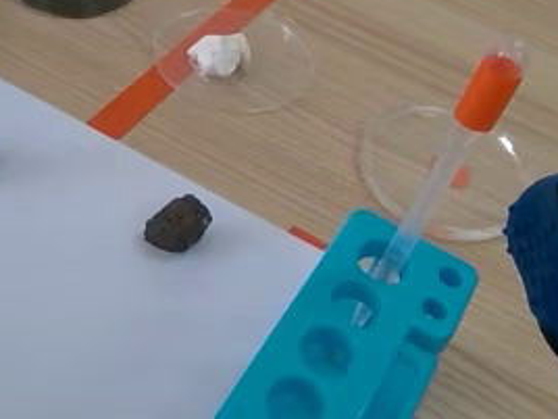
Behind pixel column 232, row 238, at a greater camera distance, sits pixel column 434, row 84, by 106mm.
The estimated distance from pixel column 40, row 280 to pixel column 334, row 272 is 133mm.
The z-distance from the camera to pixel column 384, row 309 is 270mm.
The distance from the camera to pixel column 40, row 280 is 338mm.
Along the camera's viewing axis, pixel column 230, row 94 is 439mm out.
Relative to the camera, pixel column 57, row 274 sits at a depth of 342mm.
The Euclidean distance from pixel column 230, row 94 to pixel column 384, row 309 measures 203mm.
